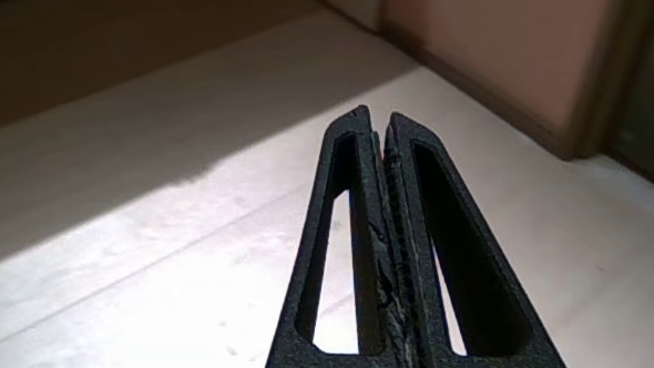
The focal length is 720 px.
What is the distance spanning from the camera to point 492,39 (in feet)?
4.012

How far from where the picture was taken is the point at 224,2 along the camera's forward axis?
1423 mm

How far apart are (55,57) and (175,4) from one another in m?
0.264

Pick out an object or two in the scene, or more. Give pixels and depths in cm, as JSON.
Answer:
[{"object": "pale floor", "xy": [112, 292], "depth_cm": 93.3}]

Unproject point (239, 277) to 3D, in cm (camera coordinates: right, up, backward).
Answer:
(-11.7, -12.5, -97.0)

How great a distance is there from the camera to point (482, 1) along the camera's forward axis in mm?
1200

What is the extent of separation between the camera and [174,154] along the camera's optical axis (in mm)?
1122

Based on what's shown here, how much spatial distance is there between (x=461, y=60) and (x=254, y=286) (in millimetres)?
605

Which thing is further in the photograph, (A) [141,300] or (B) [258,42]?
(B) [258,42]

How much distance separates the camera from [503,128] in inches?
47.99

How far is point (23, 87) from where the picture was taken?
120.9 centimetres

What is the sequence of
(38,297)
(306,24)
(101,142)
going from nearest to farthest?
(38,297) → (101,142) → (306,24)

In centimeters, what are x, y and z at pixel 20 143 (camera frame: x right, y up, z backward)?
(-47.8, 6.4, -111.2)

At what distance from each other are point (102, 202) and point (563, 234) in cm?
67.2

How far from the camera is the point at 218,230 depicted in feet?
3.369

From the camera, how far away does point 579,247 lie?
101.4 centimetres

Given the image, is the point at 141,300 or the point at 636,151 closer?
the point at 141,300

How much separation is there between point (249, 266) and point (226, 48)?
50.3cm
